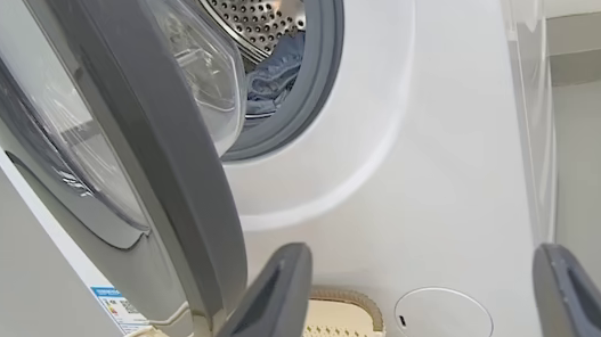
Q1. Check if the surface at 39,322 is closer to camera than the surface at 258,187. Return a boolean.
A1. False

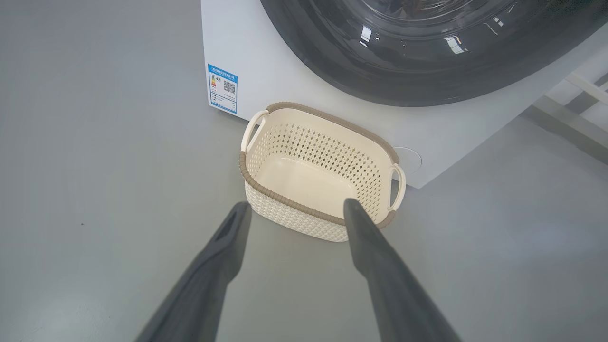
Q2. Check if the surface at 83,320 is closer to camera than the washing machine seen at 247,62. Return a boolean.
A2. True

